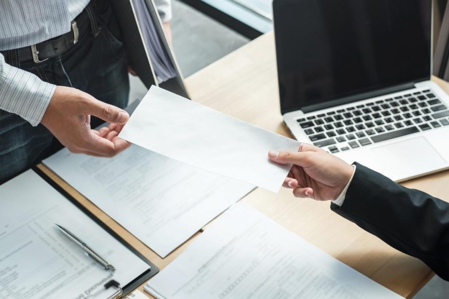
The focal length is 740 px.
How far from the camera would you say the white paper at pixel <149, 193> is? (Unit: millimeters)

Roughly 1092 millimeters from the viewpoint.

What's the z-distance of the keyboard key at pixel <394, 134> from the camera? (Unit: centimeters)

Close to 112.4 centimeters.

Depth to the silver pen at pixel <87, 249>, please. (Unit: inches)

It's about 39.8 inches away.

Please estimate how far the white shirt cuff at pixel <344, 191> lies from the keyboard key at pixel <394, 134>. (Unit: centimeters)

roughly 18.5 centimeters

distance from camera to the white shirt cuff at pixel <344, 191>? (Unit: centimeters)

Close to 98.8 centimeters.

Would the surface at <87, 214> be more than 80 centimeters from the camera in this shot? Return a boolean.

True

